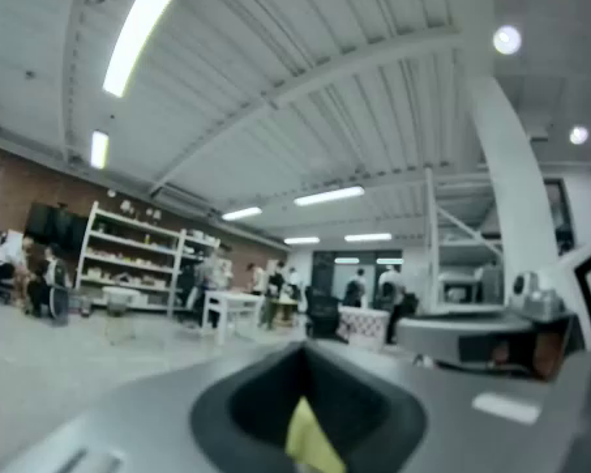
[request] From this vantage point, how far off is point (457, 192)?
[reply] about 121.3 centimeters
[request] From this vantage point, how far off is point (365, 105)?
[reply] about 175.1 centimeters
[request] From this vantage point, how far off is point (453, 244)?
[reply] about 108.2 centimeters
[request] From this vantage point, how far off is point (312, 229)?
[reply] about 571.2 centimeters
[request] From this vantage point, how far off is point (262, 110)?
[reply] about 174.0 centimeters
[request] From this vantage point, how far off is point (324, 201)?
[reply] about 417.7 centimeters
